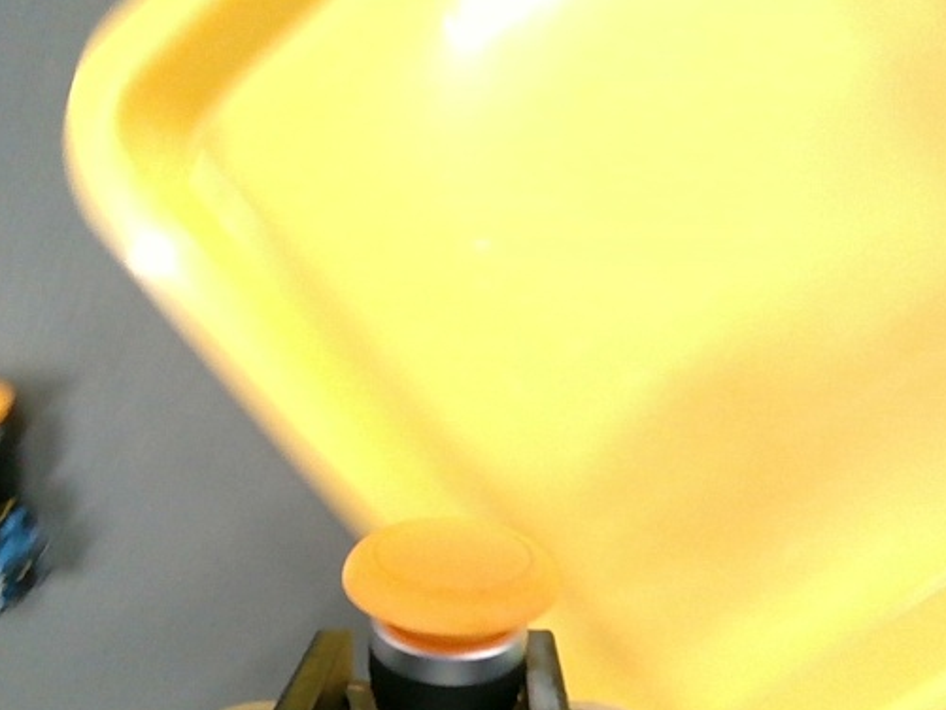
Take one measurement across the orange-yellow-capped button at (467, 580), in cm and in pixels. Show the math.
Actual size: about 3.7 cm
Edges: (344, 572), (557, 586)
Apparent size = sqrt((557 - 344)^2 + (586 - 572)^2) = 213 px
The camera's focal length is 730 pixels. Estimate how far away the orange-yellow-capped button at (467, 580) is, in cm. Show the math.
Distance from the camera = focal length * actual size / apparent size = 730 * 3.7 / 213 = 12.7 cm
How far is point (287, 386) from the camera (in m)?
0.229
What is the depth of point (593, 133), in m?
0.232
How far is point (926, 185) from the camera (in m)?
0.234
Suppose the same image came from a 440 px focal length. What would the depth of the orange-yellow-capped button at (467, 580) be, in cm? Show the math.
Distance from the camera = focal length * actual size / apparent size = 440 * 3.7 / 213 = 7.6 cm
